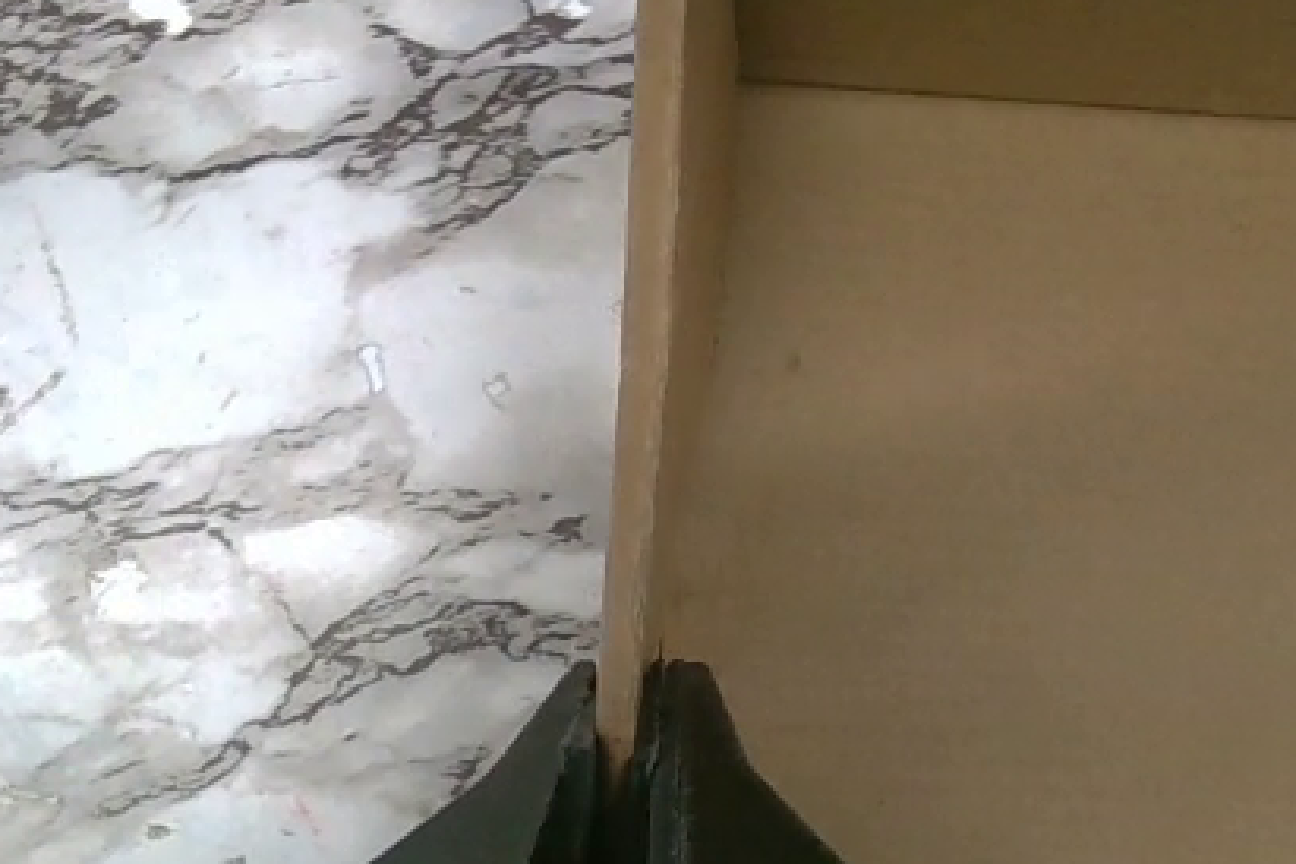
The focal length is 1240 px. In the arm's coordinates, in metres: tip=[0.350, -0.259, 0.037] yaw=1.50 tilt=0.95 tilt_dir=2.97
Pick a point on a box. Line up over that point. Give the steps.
Box: pixel (1158, 156)
Going straight down, the gripper lands at: (621, 681)
Gap right in the picture ≈ 0.078 m
Gap up in the picture ≈ 0.075 m
Picture right, in the arm's axes = (cos(yaw), sin(yaw)) = (cos(1.50), sin(1.50)) = (0.071, 0.997)
Picture up, in the arm's axes = (-sin(yaw), cos(yaw)) = (-0.997, 0.071)
Move = gap right × picture right + gap up × picture up = 0.078 × (0.071, 0.997) + 0.075 × (-0.997, 0.071) = (-0.069, 0.083) m
Target = tip + move = (0.350, -0.259) + (-0.069, 0.083) = (0.281, -0.176) m
Length of the move = √((-0.069)² + 0.083²) = 0.108 m
Lined up to begin with (within 0.02 m)? 0.108 ≥ 0.02, so no
